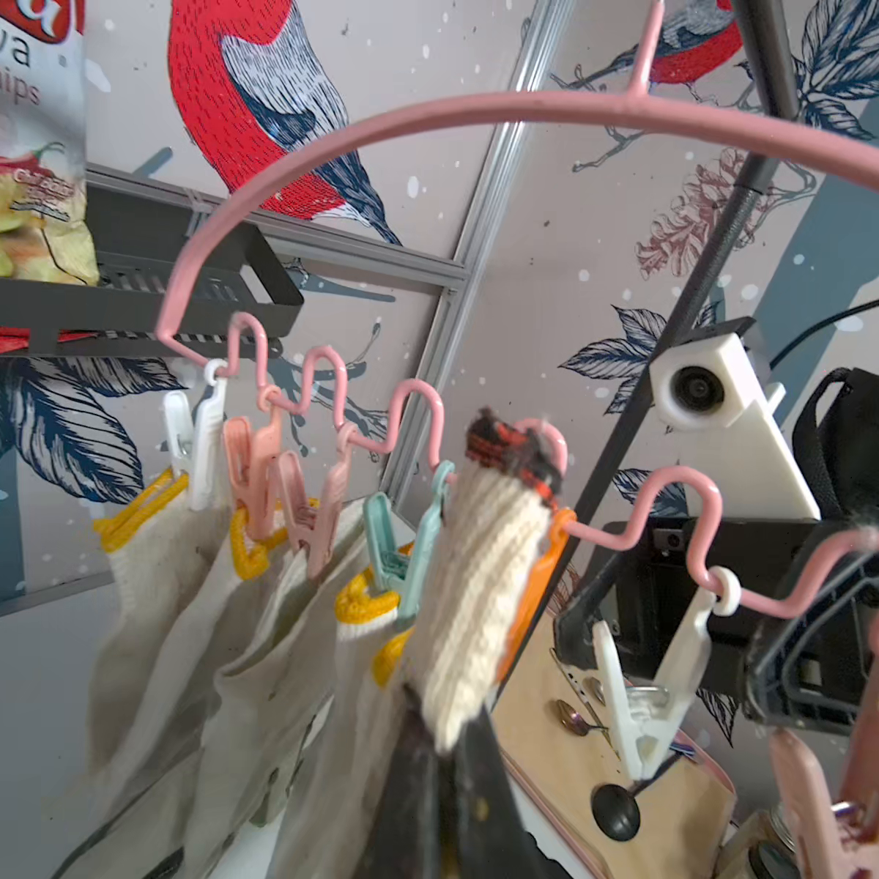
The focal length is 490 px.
What's the horizontal offset of the white clothespin at (647, 709) from the tool tip in this view? -> 8.4cm right
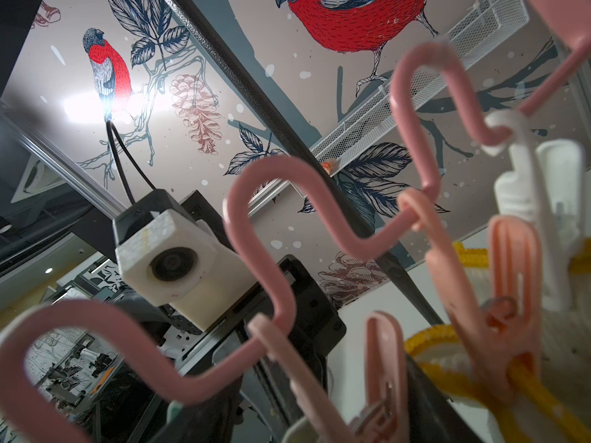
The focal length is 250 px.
What's the horizontal offset of the pink clothespin at (380, 423) from the tool tip in this view? -> 2.2cm right
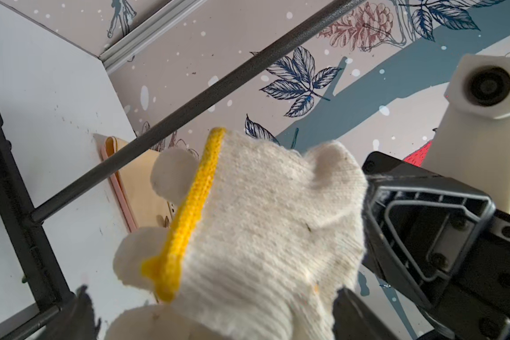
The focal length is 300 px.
What's the horizontal offset of the knit glove from the tool tip in this view? -> 1.6cm right
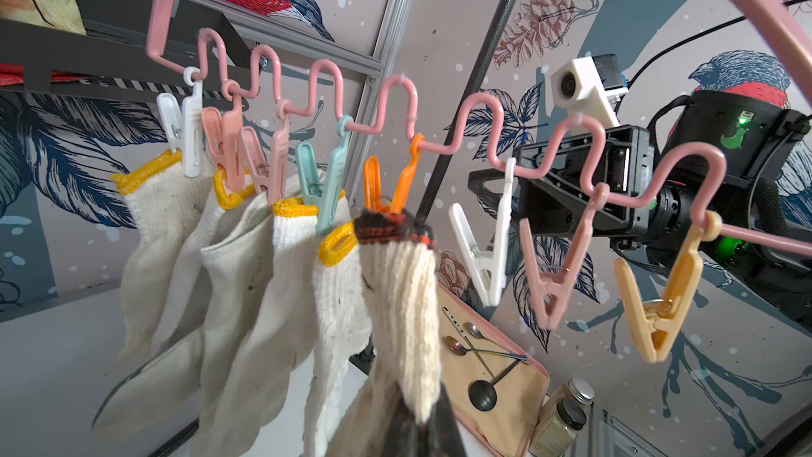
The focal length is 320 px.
What's the horizontal offset of the white clothespin at (189, 123) from the tool tip in this view? -> 15.8cm left
